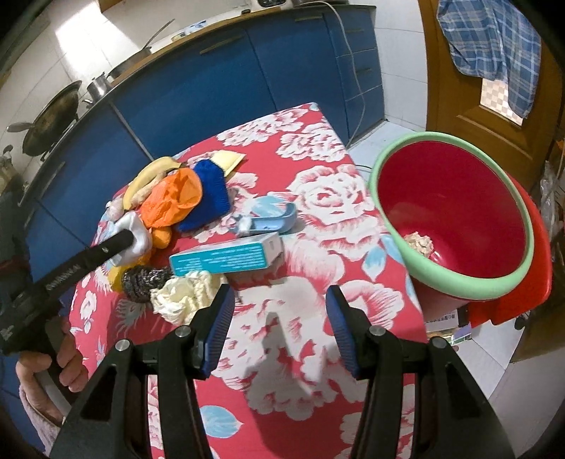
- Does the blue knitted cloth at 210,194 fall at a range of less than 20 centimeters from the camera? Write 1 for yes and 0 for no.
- 0
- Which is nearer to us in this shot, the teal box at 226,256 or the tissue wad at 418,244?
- Pretty sure it's the teal box.
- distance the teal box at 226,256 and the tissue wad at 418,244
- approx 39.5 centimeters
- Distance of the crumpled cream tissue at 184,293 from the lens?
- 15.8 centimeters.
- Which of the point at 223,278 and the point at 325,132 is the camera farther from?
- My answer is the point at 325,132.
